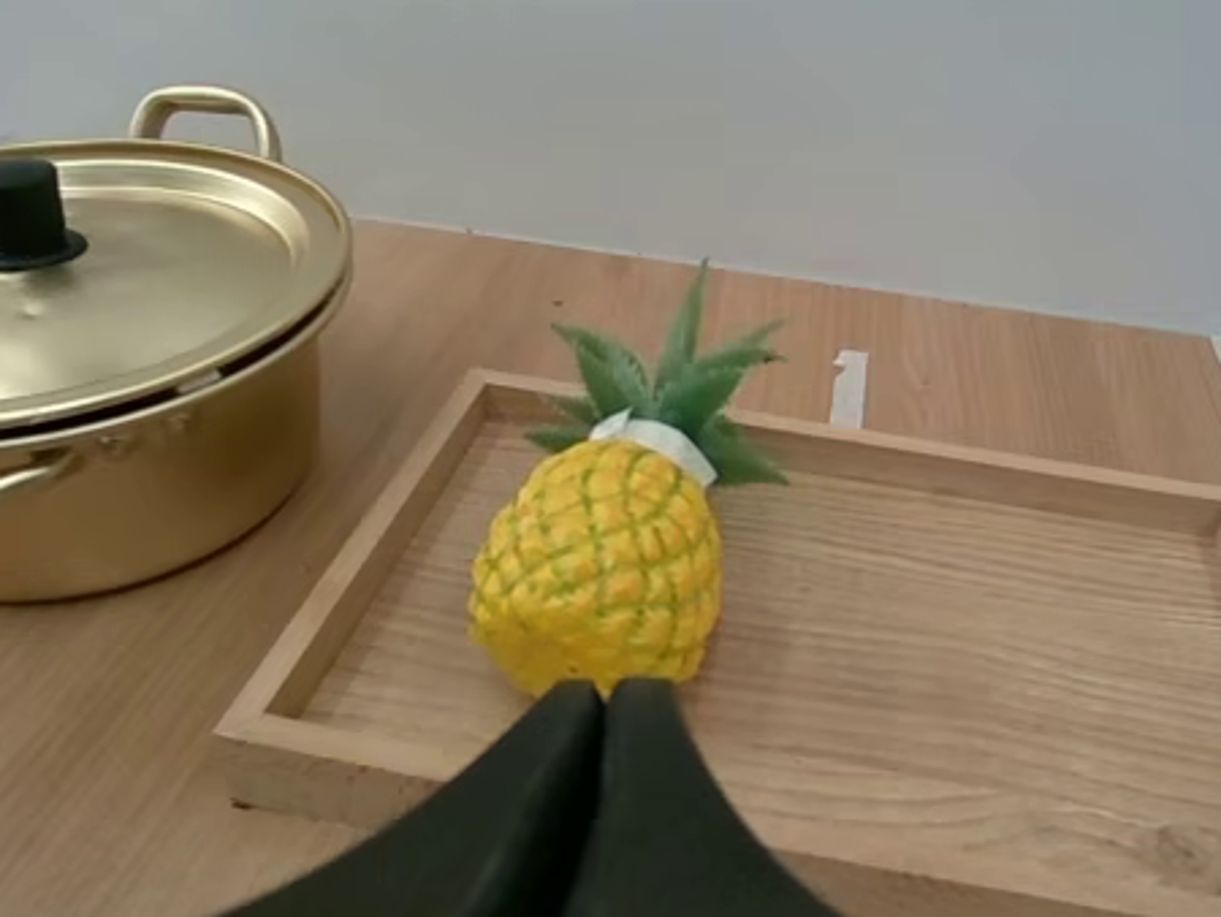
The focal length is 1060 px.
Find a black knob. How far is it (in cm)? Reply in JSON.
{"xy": [14, 196], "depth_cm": 27.7}
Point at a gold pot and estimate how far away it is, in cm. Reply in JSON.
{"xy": [88, 362], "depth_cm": 25.9}
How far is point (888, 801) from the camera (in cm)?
24.9
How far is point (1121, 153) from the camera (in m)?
0.43
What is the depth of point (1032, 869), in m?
0.22
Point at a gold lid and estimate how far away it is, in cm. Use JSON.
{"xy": [221, 245], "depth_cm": 31.4}
